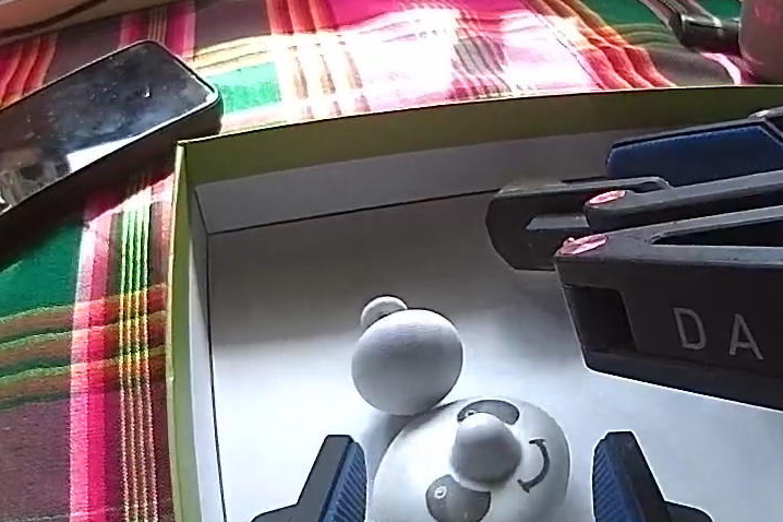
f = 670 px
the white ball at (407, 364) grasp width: 2.4cm
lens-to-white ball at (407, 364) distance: 14.5cm
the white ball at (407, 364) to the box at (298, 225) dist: 7.2cm
